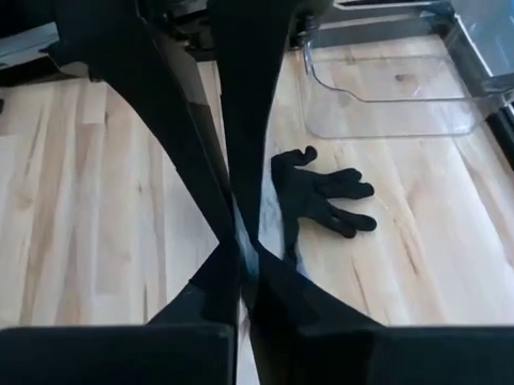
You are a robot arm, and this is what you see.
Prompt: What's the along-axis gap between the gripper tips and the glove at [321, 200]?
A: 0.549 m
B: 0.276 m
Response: B

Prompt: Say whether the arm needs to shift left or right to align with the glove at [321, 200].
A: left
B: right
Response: B

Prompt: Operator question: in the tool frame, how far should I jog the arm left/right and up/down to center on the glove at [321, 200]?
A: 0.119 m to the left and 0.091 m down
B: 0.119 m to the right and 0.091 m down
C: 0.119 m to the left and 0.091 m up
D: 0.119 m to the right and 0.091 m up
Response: B

